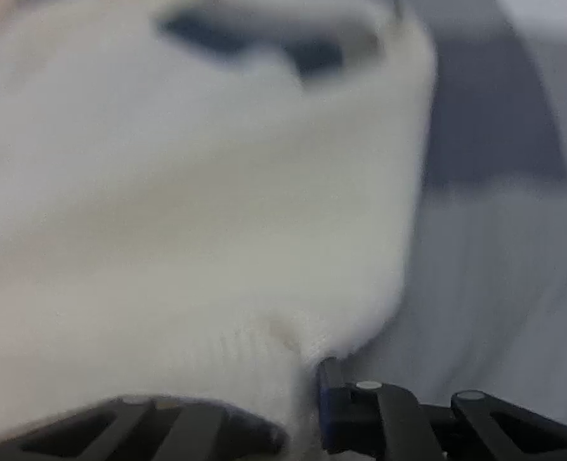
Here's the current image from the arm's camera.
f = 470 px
Q1. Tell me: the spot at <30, 59> or the spot at <438, 307>, which is nearer the camera? Tell me briefly.
A1. Going with the spot at <438, 307>.

Q2. Find the distance between the spot at <153, 57> and the camera. Measure in cm. Tell me briefly.
A2. Estimated at 33.8 cm.

Q3. Need the farther of the spot at <446, 163> and the spot at <127, 9> from the camera. Answer in a sentence.
A3. The spot at <127, 9>, it's more distant.

